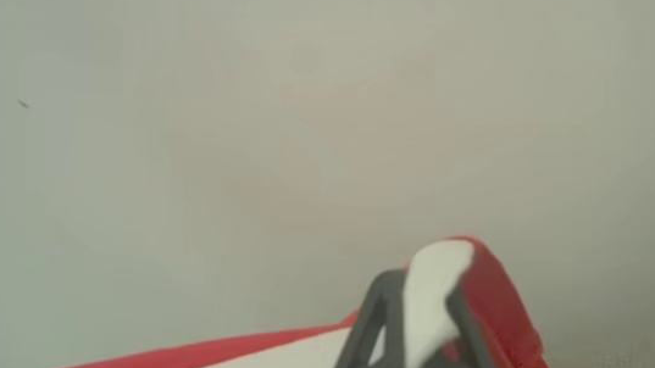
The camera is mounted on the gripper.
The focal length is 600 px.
**Measure how far the spot at pixel (422, 16) and the spot at pixel (499, 56) are from each other. [inches] Use a full sentence.**
The distance separating the spot at pixel (422, 16) and the spot at pixel (499, 56) is roughly 2.0 in.

**What's the z-distance of the spot at pixel (370, 149) from the camera in inches? Use a full sentence.**
In camera coordinates, the spot at pixel (370, 149) has a depth of 16.7 in.

**How far back from the lens is the spot at pixel (422, 16) in inches? Use a full sentence.**
Along the camera's viewing axis, the spot at pixel (422, 16) is 14.6 in out.

**Farther one, the spot at pixel (5, 35) or the spot at pixel (499, 56)? Use a full sentence.**
Between the spot at pixel (5, 35) and the spot at pixel (499, 56), the greater distance from the camera belongs to the spot at pixel (5, 35).

**Looking at this photo, is the spot at pixel (238, 109) or the spot at pixel (486, 83) farther from where the picture was taken? Use a full sentence.**
Of the two, the spot at pixel (238, 109) and the spot at pixel (486, 83), the farther is the spot at pixel (238, 109).

**At what distance from the camera does the spot at pixel (195, 267) appear in inches? Use a full sentence.**
Looking through the camera, the spot at pixel (195, 267) is about 20.8 in away.

**Find the distance between the spot at pixel (370, 149) and the spot at pixel (195, 267). [inches] Use a full sentence.**
The spot at pixel (370, 149) and the spot at pixel (195, 267) sit about 7.9 in from each other.

